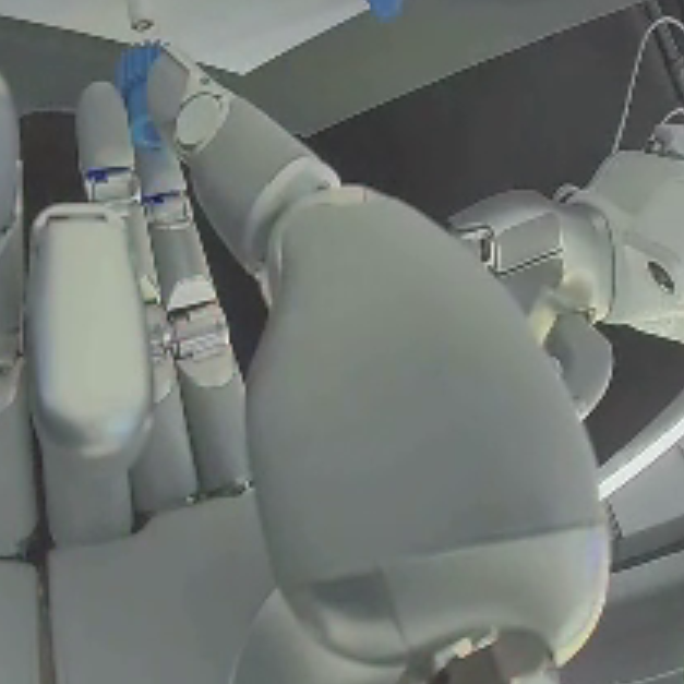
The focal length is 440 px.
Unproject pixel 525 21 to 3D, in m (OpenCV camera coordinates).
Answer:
(0.217, -0.275, 0.421)

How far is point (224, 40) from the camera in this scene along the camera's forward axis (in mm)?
225

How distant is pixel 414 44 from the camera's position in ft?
1.260

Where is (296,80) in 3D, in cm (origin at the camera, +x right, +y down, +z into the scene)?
(-3.9, -18.9, 36.8)

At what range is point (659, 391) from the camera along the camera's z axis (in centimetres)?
125.2

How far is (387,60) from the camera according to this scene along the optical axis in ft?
1.367

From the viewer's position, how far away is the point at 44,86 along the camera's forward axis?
180 mm

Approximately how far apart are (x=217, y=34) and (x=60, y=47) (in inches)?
3.49

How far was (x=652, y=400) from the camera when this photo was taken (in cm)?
127.4

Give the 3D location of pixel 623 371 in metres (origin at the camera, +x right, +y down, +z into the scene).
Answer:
(0.850, 0.102, 1.218)

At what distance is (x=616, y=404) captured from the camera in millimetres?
1269

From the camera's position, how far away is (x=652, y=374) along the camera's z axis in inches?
48.11

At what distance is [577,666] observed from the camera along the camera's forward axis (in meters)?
2.470
